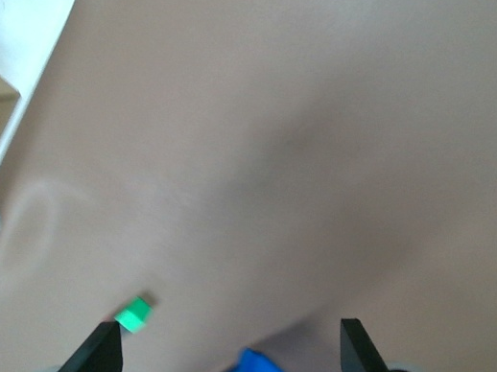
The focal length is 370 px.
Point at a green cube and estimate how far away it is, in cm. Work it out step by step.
Position in the image: (135, 315)
Opposite edges: (126, 306), (145, 324)
Apparent size = √((145 - 126)² + (324 - 306)²) = 26 px
Actual size ≈ 4.5 cm
Distance = focal length × actual size / apparent size = 370 × 4.5 / 26 = 64.0 cm
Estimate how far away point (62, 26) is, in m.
0.47
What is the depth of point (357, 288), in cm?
54.3
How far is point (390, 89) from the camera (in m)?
0.43
